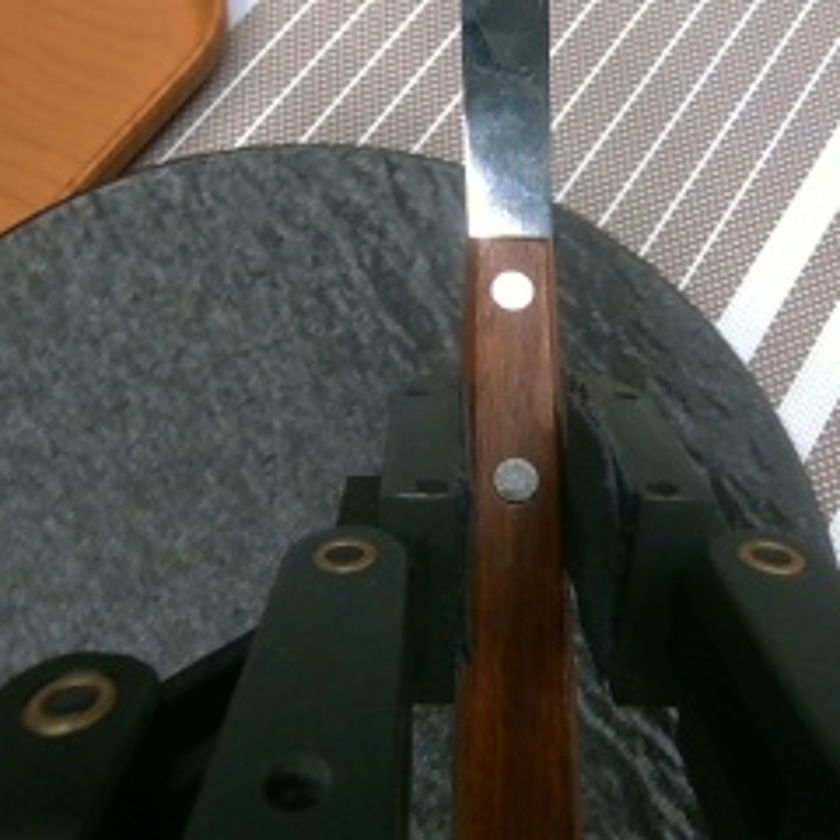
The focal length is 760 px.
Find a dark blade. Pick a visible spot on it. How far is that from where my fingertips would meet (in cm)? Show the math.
Where the fingertips would meet: at (513, 464), depth ≈ 11.2 cm
Dark blade: at (502, 194), depth ≈ 10.0 cm
Ahead = object depth - fingertip depth = 10.0 - 11.2 = -1.2 cm
Right of the fingertips ≈ -0.2 cm
Down from the fingertips ≈ -3.6 cm
Straight-line distance = √(ahead² + right² + down²) = √((-1.2)² + (-0.2)² + (-3.6)²) = 3.8 cm
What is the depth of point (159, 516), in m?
0.16
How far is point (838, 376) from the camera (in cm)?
18.4
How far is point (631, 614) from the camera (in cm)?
7.8
